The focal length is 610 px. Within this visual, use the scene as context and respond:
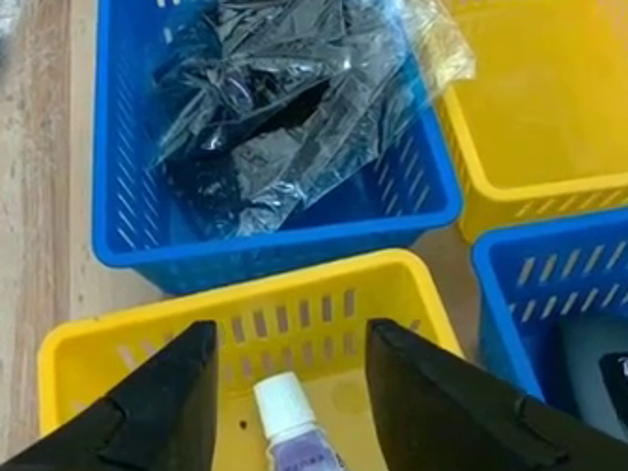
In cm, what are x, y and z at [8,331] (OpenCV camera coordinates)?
(-12.1, 3.8, 22.4)

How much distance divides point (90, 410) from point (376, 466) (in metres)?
0.15

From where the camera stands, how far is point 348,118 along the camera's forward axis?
20.6cm

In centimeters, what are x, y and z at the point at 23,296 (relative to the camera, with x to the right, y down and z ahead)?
(-11.8, 2.5, 23.1)

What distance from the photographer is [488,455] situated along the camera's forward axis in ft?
0.22

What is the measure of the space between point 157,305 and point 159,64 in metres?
0.12

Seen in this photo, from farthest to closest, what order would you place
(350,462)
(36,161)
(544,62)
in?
(544,62)
(36,161)
(350,462)

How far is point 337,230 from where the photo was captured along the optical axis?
182 millimetres

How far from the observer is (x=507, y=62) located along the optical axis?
29.1 centimetres

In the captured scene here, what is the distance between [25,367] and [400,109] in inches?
6.52

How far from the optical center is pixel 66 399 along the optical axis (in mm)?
160

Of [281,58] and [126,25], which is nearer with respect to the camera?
[281,58]

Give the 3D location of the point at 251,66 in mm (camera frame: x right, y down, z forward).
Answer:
(-21, -56, 199)

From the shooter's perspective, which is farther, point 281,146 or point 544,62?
point 544,62

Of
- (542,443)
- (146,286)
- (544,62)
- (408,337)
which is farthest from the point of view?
(544,62)

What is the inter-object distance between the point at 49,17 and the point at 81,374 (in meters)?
0.23

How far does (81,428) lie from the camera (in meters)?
0.06

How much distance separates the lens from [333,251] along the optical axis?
0.19 meters

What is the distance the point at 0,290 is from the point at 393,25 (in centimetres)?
18.2

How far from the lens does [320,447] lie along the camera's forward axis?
184 millimetres

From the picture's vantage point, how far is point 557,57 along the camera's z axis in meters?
0.29

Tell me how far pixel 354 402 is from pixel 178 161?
0.354ft

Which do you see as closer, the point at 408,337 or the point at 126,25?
the point at 408,337
